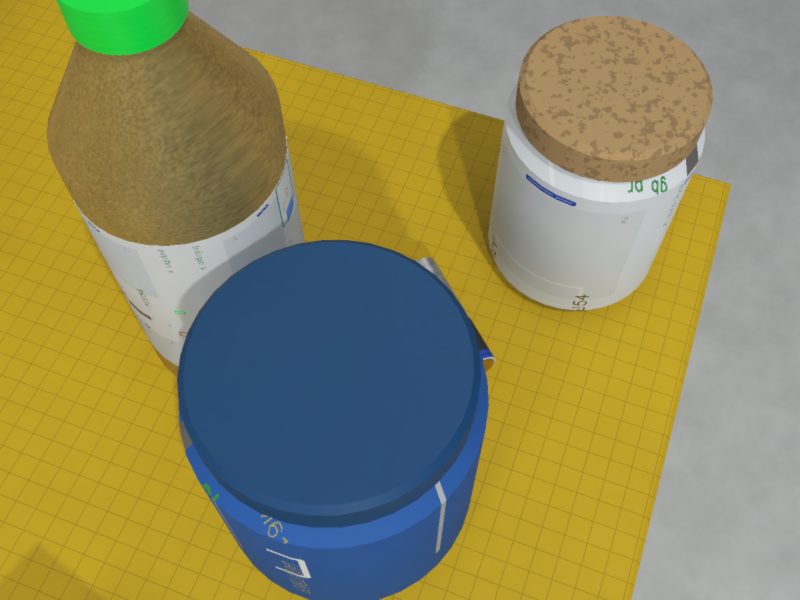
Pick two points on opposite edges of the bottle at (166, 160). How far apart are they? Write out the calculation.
True span ≈ 6.4 cm
Opposite edges: (78, 208), (279, 99)
Apparent span = √((279 - 78)² + (208 - 99)²) = 229 px
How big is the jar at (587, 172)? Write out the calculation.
True span ≈ 10.9 cm
Opposite edges: (540, 301), (643, 22)
Apparent span = √((643 - 540)² + (301 - 22)²) = 297 px
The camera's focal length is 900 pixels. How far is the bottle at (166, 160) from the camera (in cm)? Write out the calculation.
Distance = focal length · true span / apparent span = 900 · 6.4 / 229 = 25.2 cm
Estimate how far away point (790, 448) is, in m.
1.07
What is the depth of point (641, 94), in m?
0.29
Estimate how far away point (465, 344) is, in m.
0.24
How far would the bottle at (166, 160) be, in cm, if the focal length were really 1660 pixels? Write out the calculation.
Distance = focal length · true span / apparent span = 1660 · 6.4 / 229 = 46.4 cm
